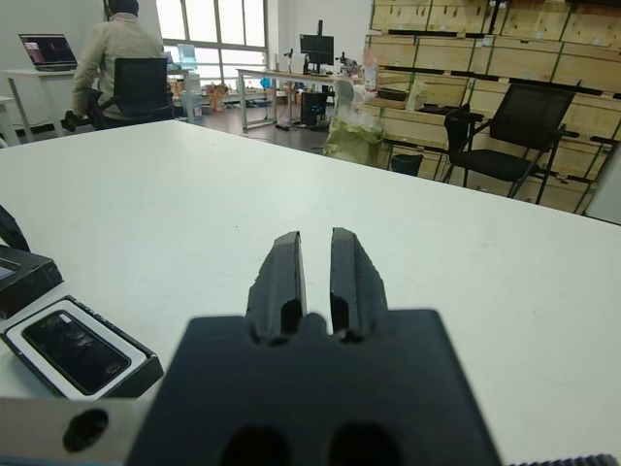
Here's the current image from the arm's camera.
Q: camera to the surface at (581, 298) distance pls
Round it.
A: around 0.3 m
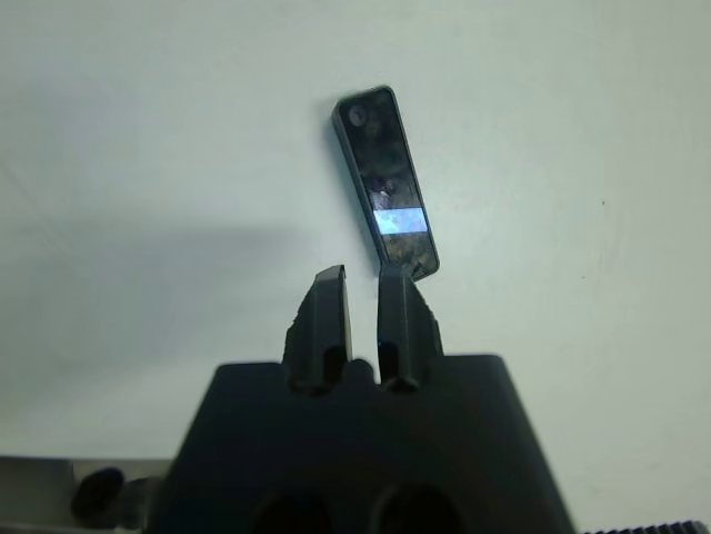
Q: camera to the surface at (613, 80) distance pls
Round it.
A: around 0.2 m
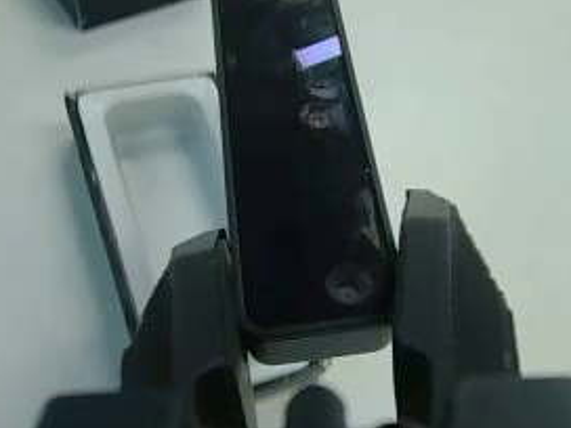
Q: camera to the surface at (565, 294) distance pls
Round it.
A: around 0.2 m
